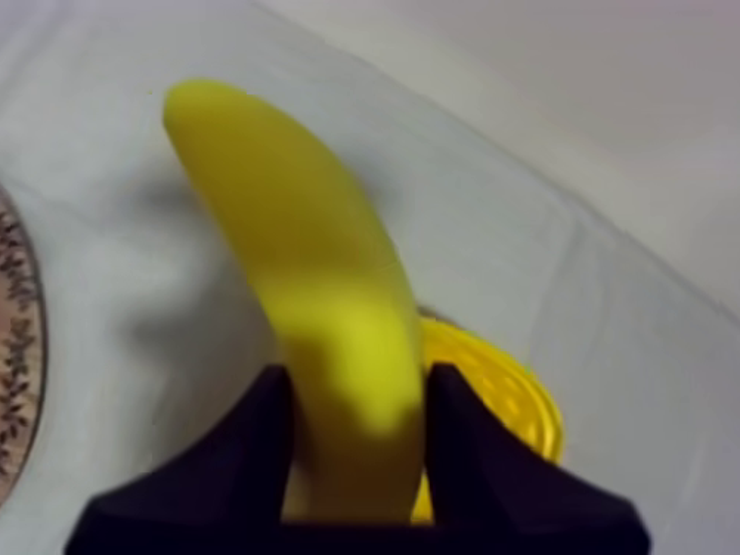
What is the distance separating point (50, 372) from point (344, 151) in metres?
0.254

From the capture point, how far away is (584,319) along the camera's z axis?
45.1cm

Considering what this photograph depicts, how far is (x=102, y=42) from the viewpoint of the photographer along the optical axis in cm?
35.8

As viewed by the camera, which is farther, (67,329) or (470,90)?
(470,90)

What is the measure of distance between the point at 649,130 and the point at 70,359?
0.427 metres

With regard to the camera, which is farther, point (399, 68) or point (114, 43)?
point (399, 68)

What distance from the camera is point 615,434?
45.1 cm

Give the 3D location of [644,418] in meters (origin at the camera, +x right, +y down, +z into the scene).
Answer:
(0.246, 0.127, 0.463)

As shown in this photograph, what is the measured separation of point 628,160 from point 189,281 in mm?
331

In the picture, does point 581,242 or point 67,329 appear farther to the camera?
point 581,242

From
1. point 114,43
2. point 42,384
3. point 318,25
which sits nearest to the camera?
point 42,384

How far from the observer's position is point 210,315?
1.198 feet

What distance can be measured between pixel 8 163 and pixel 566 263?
1.413 ft

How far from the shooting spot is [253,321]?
14.70 inches

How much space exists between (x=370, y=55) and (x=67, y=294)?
277 millimetres

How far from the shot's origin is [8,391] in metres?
0.310

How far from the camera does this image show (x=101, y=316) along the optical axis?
34.3cm

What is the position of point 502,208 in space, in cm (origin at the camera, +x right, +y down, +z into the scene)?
(10.3, -5.4, 43.8)

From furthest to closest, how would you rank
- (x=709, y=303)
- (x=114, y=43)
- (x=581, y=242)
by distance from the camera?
(x=709, y=303) → (x=581, y=242) → (x=114, y=43)

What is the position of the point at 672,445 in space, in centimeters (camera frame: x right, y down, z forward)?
(28.5, 15.8, 47.1)

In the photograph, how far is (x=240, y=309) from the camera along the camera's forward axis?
372 millimetres

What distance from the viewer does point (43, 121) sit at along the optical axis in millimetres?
342

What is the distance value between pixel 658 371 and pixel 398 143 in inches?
12.15
